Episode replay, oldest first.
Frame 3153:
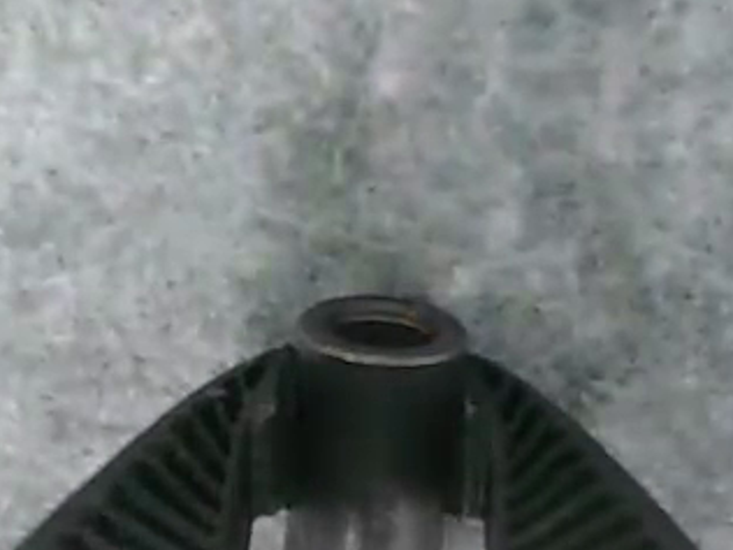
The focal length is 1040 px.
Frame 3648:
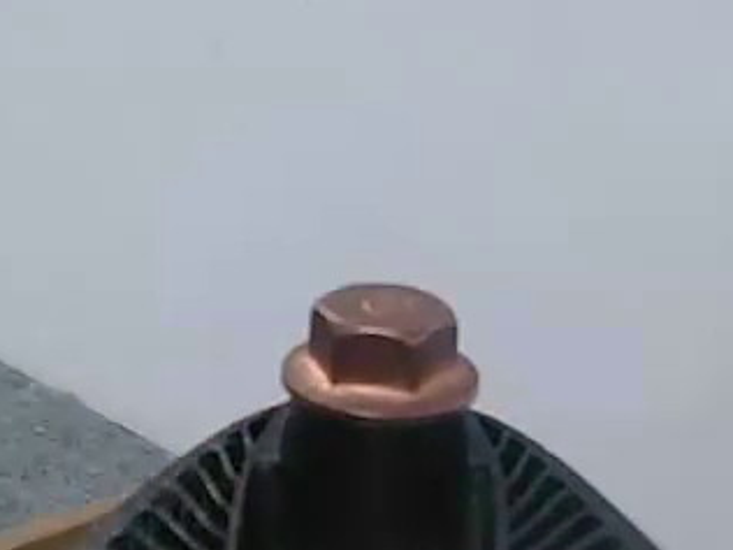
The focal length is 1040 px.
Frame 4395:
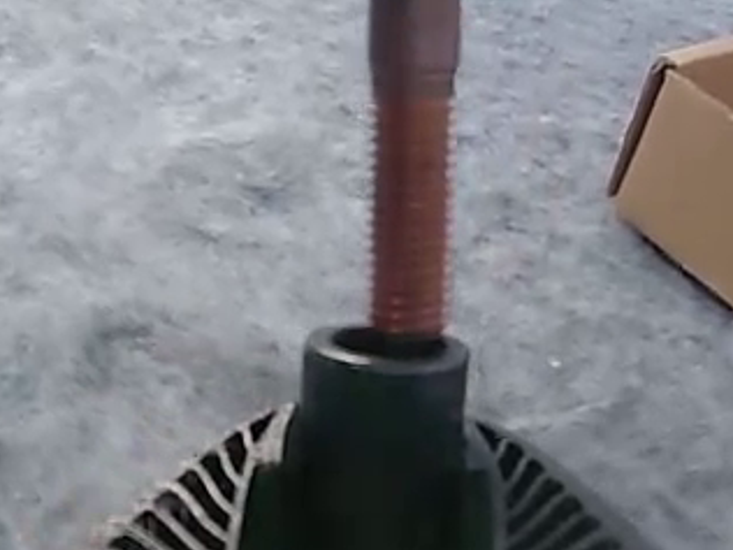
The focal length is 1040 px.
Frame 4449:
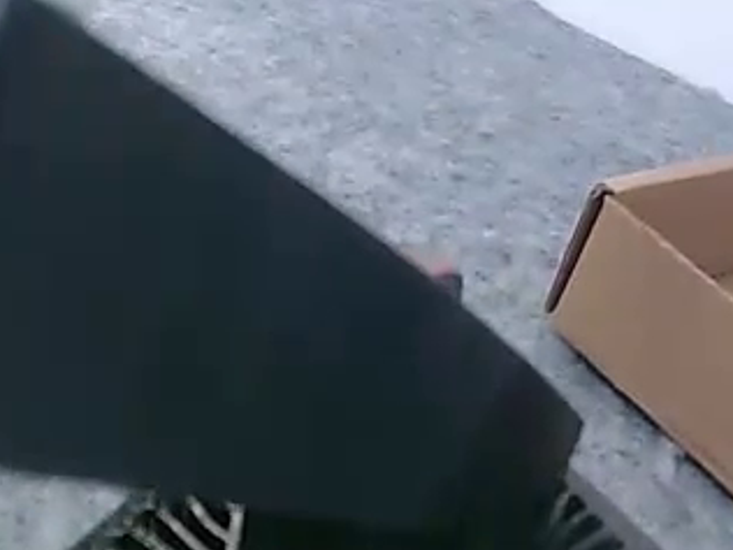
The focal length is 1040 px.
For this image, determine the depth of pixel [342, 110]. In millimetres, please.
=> 342
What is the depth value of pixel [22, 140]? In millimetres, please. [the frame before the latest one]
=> 251
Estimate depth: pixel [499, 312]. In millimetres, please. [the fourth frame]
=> 269
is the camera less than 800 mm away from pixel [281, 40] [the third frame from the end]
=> Yes
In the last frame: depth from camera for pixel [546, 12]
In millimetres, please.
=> 465
